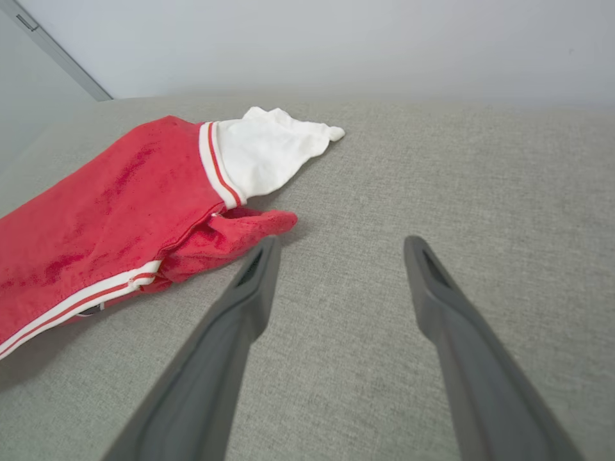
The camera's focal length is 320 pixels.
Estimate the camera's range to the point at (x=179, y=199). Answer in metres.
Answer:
0.253
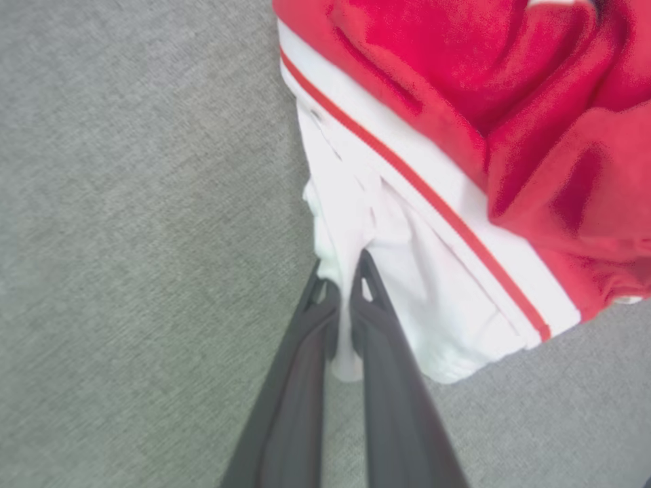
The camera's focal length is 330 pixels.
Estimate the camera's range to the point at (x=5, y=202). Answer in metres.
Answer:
0.129
